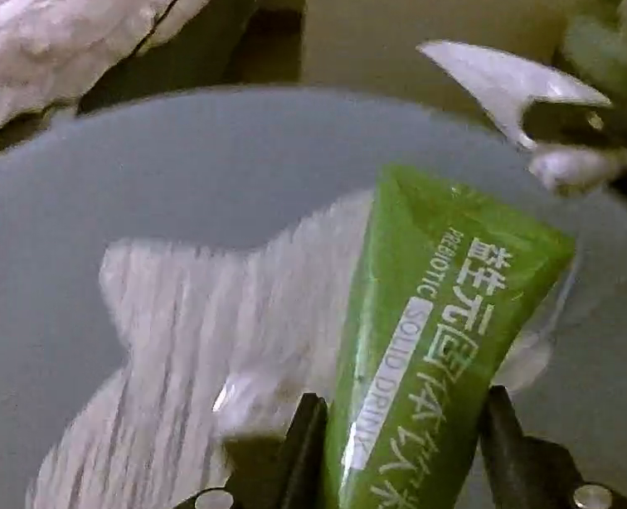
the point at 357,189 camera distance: 11.3 inches.
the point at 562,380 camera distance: 8.0 inches.
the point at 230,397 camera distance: 7.7 inches.
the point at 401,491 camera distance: 3.6 inches.
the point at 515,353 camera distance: 8.4 inches.
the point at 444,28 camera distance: 25.2 inches.
